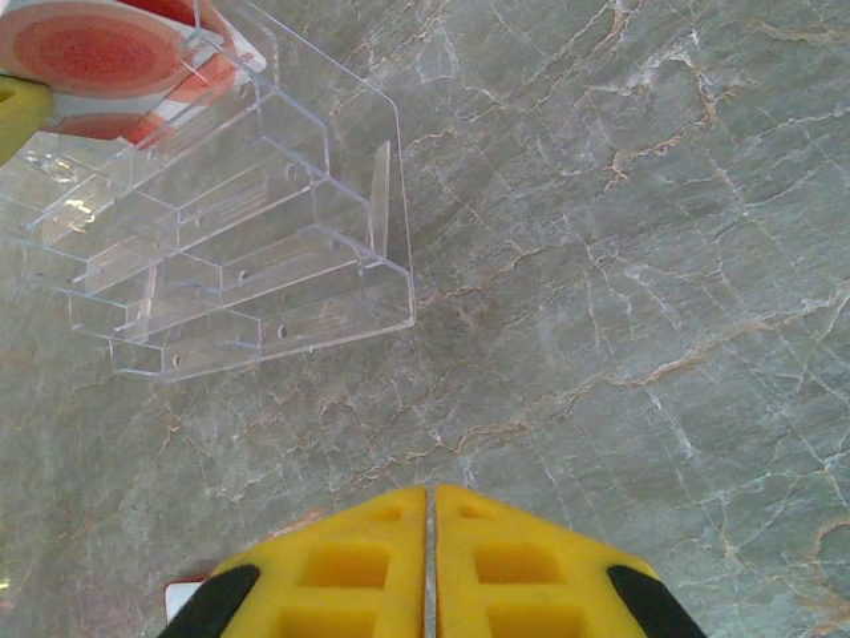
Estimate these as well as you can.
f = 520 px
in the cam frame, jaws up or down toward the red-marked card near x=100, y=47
Up
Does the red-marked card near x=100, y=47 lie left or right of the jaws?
Left
